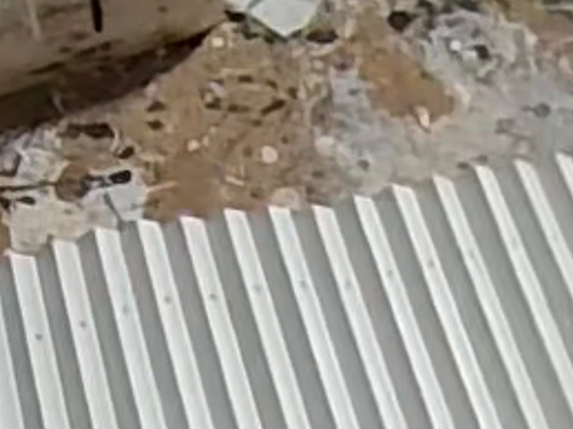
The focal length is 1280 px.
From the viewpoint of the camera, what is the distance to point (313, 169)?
0.61 m

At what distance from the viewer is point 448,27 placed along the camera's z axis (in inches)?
25.83

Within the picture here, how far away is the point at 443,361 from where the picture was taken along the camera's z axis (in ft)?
1.50

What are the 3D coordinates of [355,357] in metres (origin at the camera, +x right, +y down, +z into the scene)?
(0.023, 0.050, 0.456)

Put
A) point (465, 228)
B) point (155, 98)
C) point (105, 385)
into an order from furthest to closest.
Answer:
point (155, 98), point (465, 228), point (105, 385)

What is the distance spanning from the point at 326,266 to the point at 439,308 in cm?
4.2

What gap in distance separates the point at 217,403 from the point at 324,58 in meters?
0.24

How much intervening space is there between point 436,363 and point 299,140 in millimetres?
186

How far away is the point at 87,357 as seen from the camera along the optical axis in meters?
0.44

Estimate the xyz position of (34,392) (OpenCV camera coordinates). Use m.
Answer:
(-0.087, 0.061, 0.435)

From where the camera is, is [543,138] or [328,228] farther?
[543,138]

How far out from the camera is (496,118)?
2.077 ft

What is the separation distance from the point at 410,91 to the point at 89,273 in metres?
0.23

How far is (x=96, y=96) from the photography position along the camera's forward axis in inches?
24.15

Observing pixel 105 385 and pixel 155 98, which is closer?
pixel 105 385

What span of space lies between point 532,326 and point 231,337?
0.11 metres

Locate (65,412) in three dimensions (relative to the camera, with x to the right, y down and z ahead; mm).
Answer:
(-75, 68, 433)

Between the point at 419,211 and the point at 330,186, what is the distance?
0.411 ft

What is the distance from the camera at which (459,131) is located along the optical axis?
62.9cm

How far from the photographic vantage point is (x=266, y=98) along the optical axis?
0.62 meters

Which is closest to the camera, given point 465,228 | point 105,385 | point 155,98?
point 105,385

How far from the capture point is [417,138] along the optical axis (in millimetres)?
624

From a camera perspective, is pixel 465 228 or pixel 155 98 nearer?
pixel 465 228
